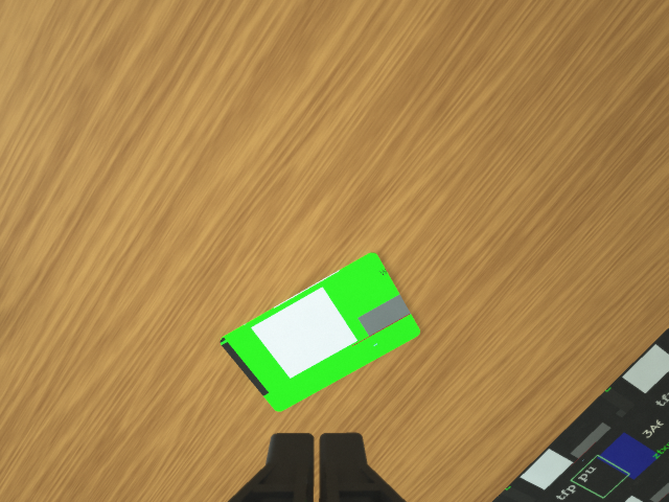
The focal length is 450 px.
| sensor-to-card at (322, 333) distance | 22.0 centimeters |
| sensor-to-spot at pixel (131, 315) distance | 20.3 centimeters |
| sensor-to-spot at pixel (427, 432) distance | 25.5 centimeters |
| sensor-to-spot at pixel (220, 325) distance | 21.1 centimeters |
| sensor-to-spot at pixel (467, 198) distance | 20.5 centimeters |
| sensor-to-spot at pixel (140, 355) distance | 21.1 centimeters |
